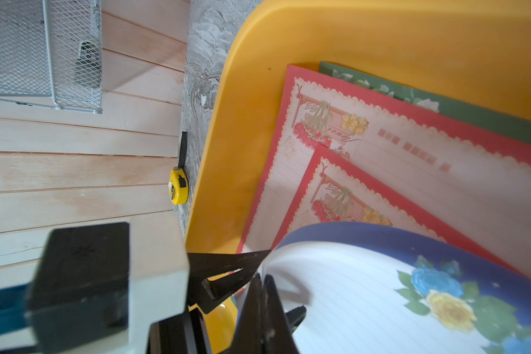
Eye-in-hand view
Prompt: In its own camera frame, must the tool tip rise or drop to point straight at the red-bordered sheets located at (424, 170)?
Response: up

Prompt: How far to go forward till I'm level with the yellow storage box located at (236, 151), in centimeters? Just the number.
Response: 9.8

Prompt: Estimate the gripper-frame move that brings the fingertips to the blue-bordered sheet located at (393, 291). (Unit: centimeters)
Response: right 6.2 / down 0.5 / forward 0.2

Prompt: How far ahead of the fingertips is the red-bordered sheets located at (424, 170), measured along the gripper's pointing direction, in centimeters? Just the number.
Response: 3.6

Prompt: Gripper aimed at the yellow storage box located at (236, 151), within 2 cm? Write 1 for yes and 0 for no.
Response: 0

Prompt: How far to the side of the end effector does the red-bordered sheets located at (424, 170) lie, in centimeters?
Response: right 8.6

